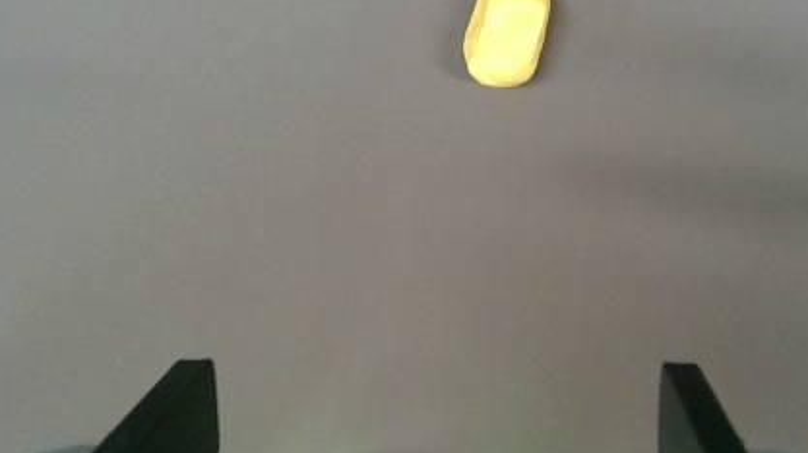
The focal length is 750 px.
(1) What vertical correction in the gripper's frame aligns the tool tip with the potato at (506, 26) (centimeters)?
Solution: 10.3 centimeters up.
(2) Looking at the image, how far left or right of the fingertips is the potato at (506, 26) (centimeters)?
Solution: 2.4 centimeters to the right.
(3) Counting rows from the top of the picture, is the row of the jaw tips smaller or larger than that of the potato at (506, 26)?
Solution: Larger.
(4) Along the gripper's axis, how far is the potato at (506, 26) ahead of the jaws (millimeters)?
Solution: Approx. 397 millimeters.
